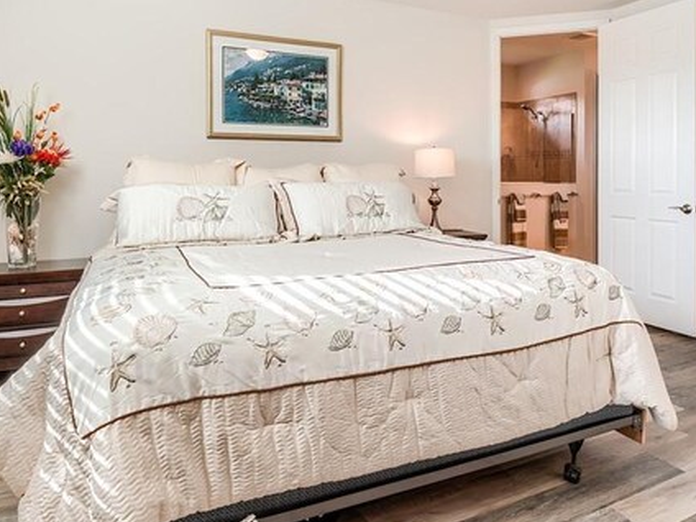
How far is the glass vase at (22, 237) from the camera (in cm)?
296.9
